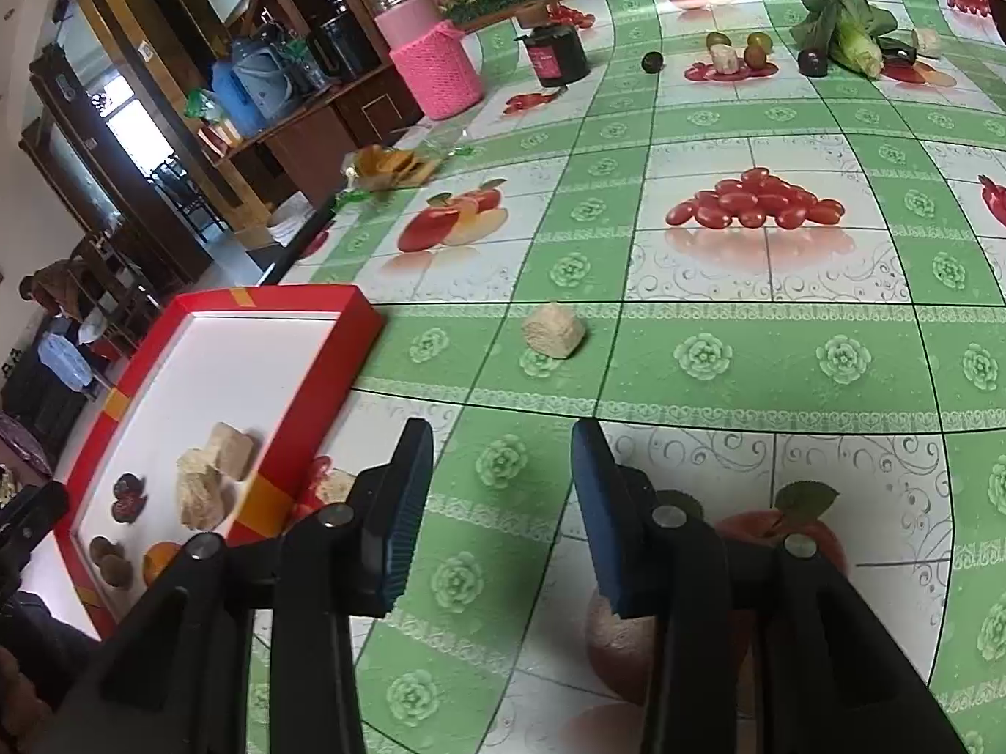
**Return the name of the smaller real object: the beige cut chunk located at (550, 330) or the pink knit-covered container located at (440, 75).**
beige cut chunk

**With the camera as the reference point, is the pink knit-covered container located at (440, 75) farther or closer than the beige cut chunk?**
farther

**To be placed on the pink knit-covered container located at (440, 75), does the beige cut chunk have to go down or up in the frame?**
up

